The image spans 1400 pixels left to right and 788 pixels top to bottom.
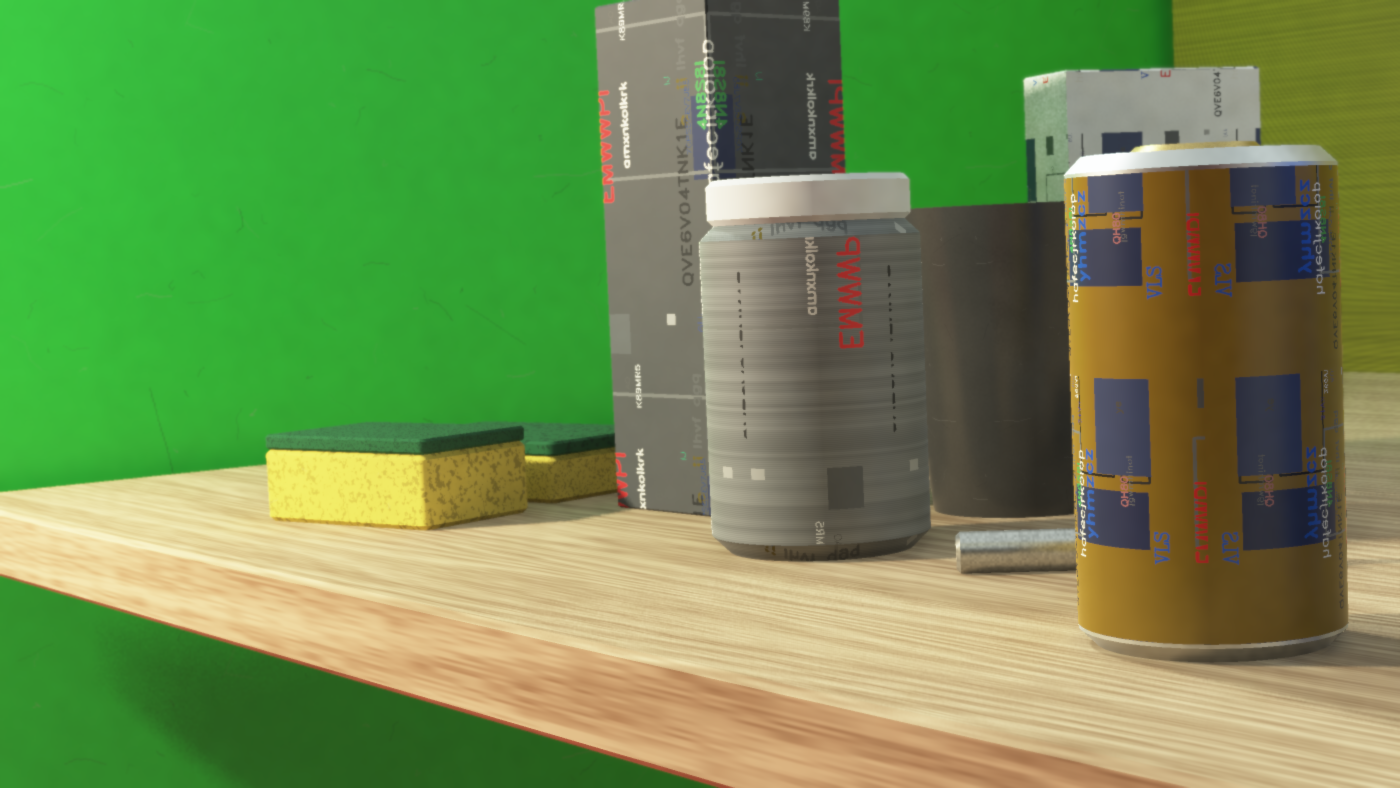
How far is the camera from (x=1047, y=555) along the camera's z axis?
0.656 m

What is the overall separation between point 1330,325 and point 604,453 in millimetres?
443

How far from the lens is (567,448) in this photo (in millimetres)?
897

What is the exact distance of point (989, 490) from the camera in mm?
788

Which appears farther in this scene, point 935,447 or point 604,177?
point 604,177

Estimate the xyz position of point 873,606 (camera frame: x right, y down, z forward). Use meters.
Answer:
(0.049, 0.060, 0.613)

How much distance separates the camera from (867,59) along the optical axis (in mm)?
1385

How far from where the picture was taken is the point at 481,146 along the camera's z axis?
47.93 inches

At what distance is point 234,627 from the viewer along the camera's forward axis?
761 millimetres

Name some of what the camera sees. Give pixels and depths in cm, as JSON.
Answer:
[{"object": "can", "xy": [1207, 401], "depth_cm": 50.6}, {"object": "jar", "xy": [814, 367], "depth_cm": 69.3}]

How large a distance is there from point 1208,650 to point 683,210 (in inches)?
14.31

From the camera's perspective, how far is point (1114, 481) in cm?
52.1

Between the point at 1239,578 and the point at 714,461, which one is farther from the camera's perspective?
the point at 714,461

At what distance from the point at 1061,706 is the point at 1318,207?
0.447 feet

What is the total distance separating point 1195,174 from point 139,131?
2.369ft

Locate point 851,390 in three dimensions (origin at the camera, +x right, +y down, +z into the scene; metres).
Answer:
(0.049, -0.001, 0.695)

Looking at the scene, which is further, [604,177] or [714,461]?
[604,177]

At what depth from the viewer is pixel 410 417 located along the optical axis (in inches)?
47.07
